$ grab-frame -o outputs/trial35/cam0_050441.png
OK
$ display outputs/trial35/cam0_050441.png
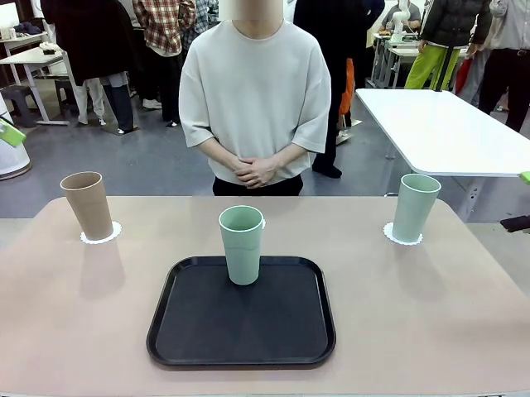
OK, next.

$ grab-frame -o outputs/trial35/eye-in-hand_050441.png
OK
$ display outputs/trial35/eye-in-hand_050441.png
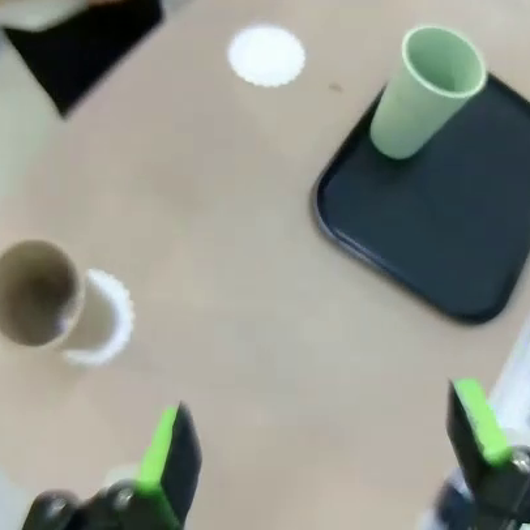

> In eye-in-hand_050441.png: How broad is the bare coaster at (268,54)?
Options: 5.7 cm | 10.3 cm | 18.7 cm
10.3 cm
